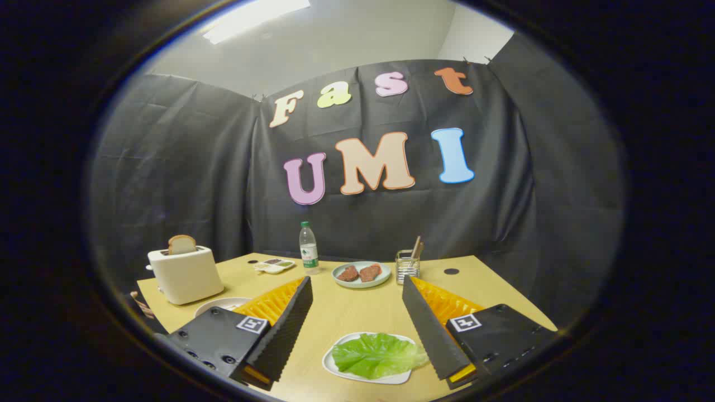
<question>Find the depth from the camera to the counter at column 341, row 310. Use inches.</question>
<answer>16.5 in.</answer>
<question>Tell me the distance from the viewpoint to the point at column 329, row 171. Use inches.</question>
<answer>38.1 in.</answer>
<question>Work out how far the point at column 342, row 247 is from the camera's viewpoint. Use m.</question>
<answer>0.968 m.</answer>
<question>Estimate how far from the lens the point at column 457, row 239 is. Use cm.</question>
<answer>76.1 cm.</answer>
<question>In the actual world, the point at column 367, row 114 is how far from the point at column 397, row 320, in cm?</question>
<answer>105.2 cm.</answer>
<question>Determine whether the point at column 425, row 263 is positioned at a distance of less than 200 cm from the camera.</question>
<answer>Yep.</answer>
